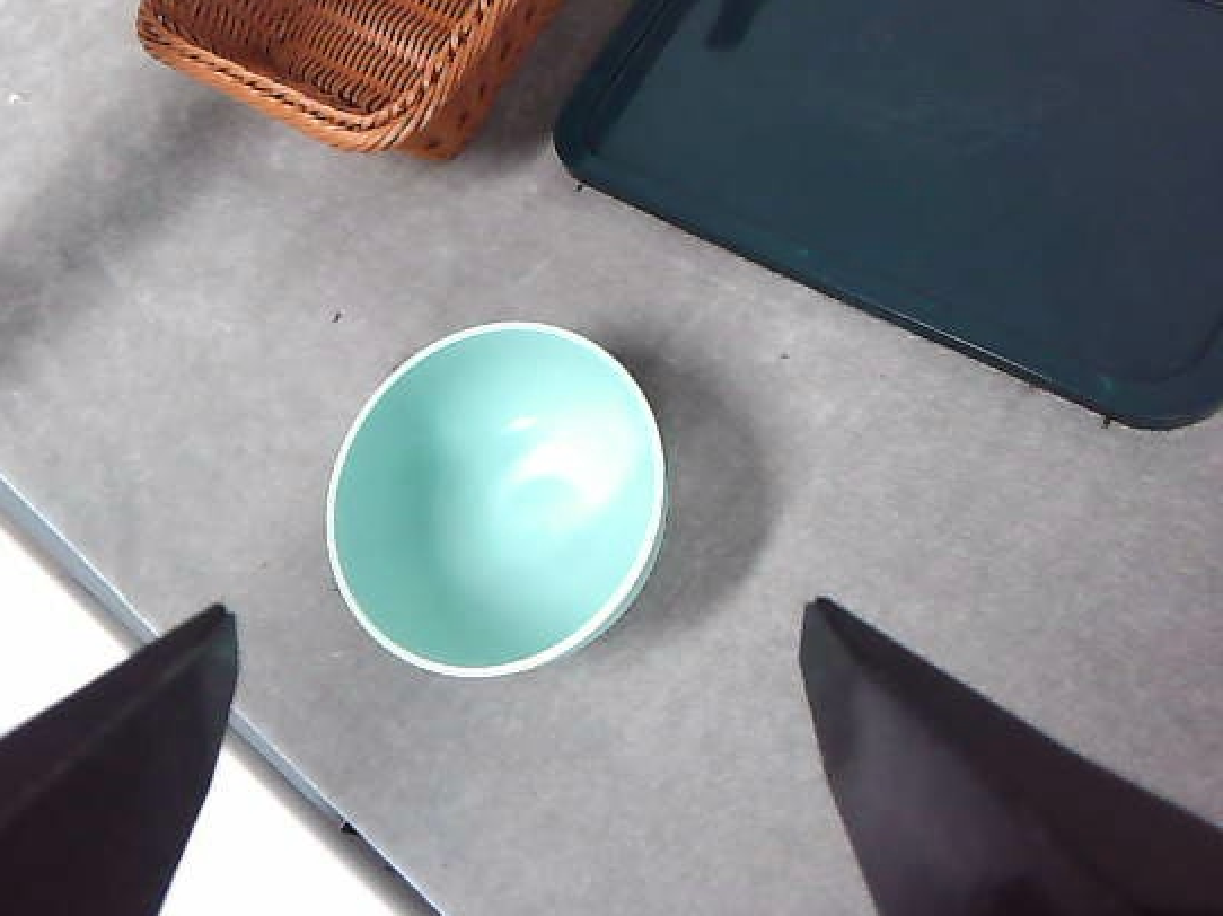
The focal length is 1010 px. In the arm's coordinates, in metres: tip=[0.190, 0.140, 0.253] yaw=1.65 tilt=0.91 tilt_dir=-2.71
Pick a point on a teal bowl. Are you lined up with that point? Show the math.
Teal bowl: at (497, 479)
Going straight down, the gripper lands at: (818, 800)
Offset right in the picture ≈ -0.102 m
Offset up in the picture ≈ 0.113 m
Picture right, in the arm's axes = (cos(yaw), sin(yaw)) = (cos(1.65), sin(1.65)) = (-0.079, 0.997)
Picture up, in the arm's axes = (-sin(yaw), cos(yaw)) = (-0.997, -0.079)
Move = offset right * picture right + offset up * picture up = -0.102 * (-0.079, 0.997) + 0.113 * (-0.997, -0.079) = (-0.105, -0.111) m
New position = tip + move = (0.190, 0.140) + (-0.105, -0.111) = (0.085, 0.029) m
Length of the move = sqrt((-0.105)^2 + (-0.111)^2) = 0.153 m
Lined up (within 0.02 m)? 0.153 >= 0.02, so no
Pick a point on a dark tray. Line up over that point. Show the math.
Dark tray: at (944, 113)
Going straight down, the gripper lands at: (818, 800)
Offset right in the picture ≈ 0.076 m
Offset up in the picture ≈ 0.233 m
Picture right, in the arm's axes = (cos(yaw), sin(yaw)) = (cos(1.65), sin(1.65)) = (-0.079, 0.997)
Picture up, in the arm's axes = (-sin(yaw), cos(yaw)) = (-0.997, -0.079)
Move = offset right * picture right + offset up * picture up = 0.076 * (-0.079, 0.997) + 0.233 * (-0.997, -0.079) = (-0.238, 0.057) m
New position = tip + move = (0.190, 0.140) + (-0.238, 0.057) = (-0.048, 0.197) m
Length of the move = sqrt((-0.238)^2 + 0.057^2) = 0.245 m
Lined up before the move (within 0.02 m)? 0.245 >= 0.02, so no
